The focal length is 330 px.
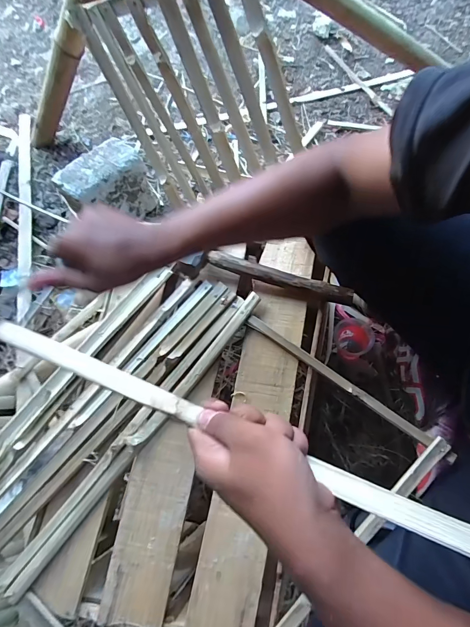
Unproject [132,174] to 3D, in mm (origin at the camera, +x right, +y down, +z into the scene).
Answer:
(-233, -344, 901)

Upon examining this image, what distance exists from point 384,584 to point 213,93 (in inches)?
32.09

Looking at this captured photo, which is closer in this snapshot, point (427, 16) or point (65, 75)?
point (65, 75)

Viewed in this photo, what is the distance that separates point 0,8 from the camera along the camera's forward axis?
1.433m

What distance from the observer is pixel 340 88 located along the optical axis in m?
1.035

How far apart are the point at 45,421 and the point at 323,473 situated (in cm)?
46.9

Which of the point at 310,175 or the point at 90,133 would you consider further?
the point at 90,133

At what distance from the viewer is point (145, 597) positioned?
0.466m

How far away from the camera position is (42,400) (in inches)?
22.37

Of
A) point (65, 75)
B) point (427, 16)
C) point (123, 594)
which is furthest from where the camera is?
point (427, 16)

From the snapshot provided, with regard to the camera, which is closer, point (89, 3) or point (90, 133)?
point (89, 3)

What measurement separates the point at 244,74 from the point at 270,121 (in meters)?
0.429

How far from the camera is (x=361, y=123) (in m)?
0.992

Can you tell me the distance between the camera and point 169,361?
52.9 centimetres

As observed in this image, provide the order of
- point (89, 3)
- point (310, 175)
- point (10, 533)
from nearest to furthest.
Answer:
1. point (310, 175)
2. point (10, 533)
3. point (89, 3)

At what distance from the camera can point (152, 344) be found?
0.558 metres

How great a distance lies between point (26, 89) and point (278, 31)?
88.5cm

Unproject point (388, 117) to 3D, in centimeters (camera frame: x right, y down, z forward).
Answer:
(49.8, -61.4, 98.5)

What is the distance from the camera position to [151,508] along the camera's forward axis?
503 millimetres

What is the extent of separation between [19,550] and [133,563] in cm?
16.5

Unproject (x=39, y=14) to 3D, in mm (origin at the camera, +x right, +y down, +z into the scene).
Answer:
(-668, -1083, 1386)

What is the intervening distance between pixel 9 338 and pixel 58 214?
32.89 inches

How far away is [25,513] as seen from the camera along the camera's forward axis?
53.9cm
